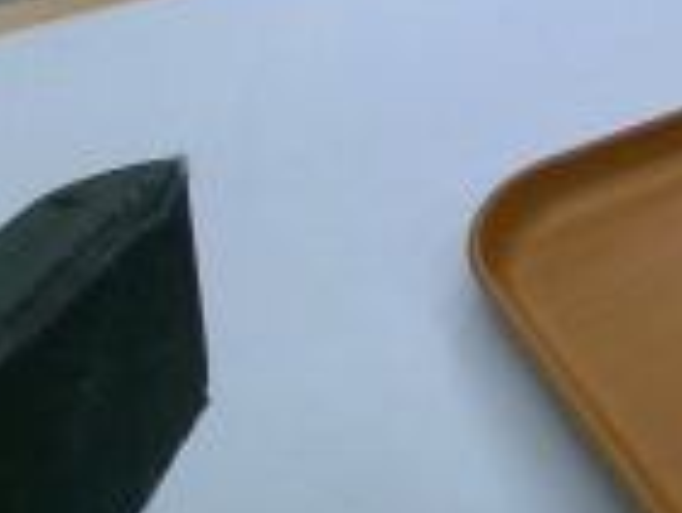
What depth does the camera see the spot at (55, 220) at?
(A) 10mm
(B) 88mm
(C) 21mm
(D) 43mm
B
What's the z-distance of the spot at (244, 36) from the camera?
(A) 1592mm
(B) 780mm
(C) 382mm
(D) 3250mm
C
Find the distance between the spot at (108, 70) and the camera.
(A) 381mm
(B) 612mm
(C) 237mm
A
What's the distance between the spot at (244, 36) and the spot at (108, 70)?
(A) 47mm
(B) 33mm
A
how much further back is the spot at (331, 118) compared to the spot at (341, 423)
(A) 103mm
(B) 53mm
A
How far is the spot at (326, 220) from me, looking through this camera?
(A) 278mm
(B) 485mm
A
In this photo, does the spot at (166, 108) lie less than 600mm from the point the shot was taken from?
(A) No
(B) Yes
B
